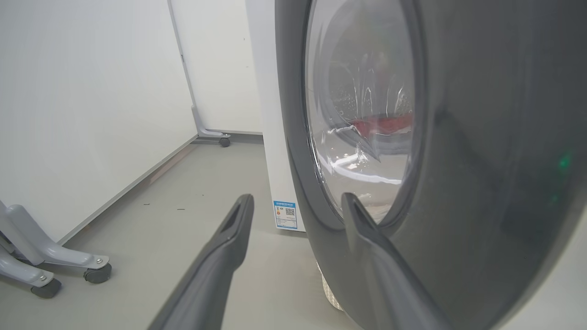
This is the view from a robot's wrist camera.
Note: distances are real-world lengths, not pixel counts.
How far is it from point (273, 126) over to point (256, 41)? 148 mm
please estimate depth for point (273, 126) 443 mm
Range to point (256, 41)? 380 mm
